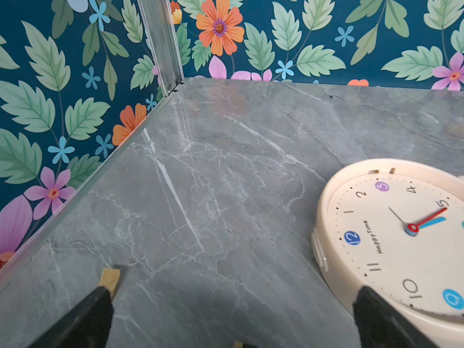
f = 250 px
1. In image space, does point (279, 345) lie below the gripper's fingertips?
Yes.
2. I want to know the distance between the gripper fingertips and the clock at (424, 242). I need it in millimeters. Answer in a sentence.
Distance from the claw tips to the clock at (424, 242) is estimated at 145 millimeters.
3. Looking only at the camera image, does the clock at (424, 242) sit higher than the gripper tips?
Yes.
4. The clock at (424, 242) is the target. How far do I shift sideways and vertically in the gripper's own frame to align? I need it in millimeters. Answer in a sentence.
Aligning the claw with the clock at (424, 242) in the gripper frame takes 126 millimeters right and 35 millimeters down.
